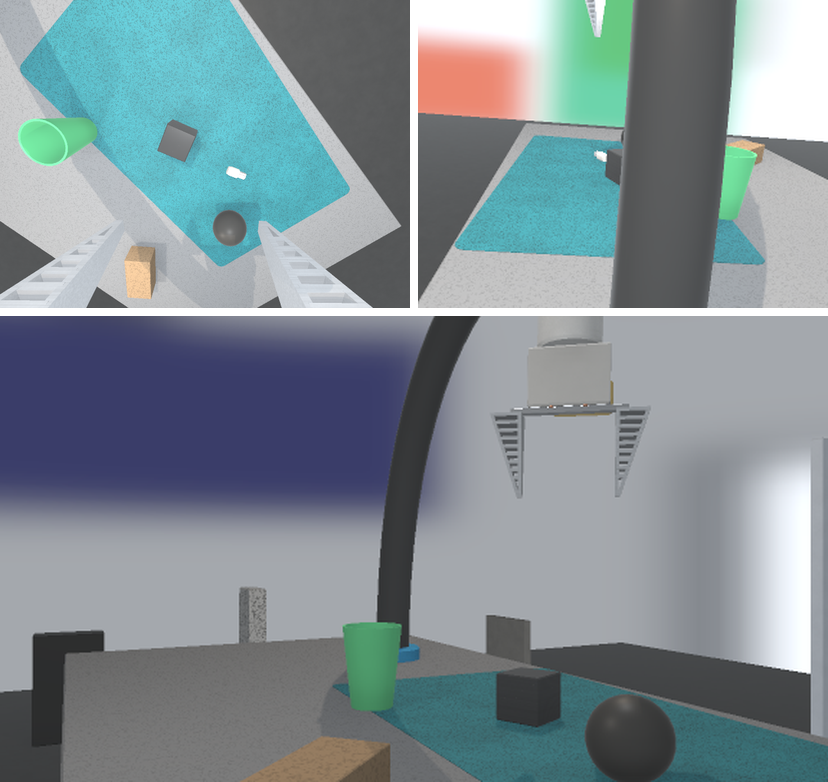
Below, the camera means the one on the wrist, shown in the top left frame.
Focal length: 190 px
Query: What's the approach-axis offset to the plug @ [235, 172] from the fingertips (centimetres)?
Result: Approximately 21.9cm
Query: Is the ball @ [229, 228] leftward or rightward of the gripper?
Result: Right
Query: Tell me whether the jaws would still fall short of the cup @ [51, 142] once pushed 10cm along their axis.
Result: Yes
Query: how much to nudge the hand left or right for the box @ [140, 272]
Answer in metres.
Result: 0.130m left
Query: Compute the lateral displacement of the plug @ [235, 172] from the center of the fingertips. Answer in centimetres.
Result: 6.7cm right
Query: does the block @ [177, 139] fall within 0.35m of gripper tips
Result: Yes
